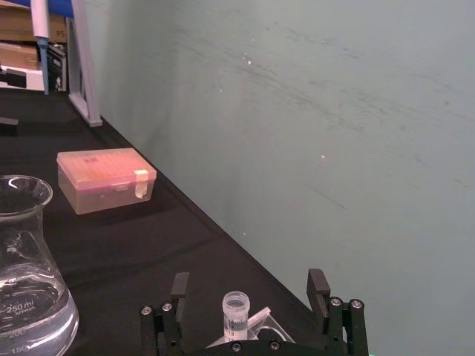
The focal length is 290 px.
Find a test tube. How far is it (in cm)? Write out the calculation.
Pixel: (236, 304)
Edges: (224, 316), (247, 316)
Apparent size = 247 - 224 = 23 px
Actual size ~ 1.5 cm
Distance from the camera = focal length * actual size / apparent size = 290 * 1.5 / 23 = 18.9 cm
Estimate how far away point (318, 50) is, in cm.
66.9
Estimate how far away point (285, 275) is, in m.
0.849
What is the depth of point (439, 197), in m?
0.551
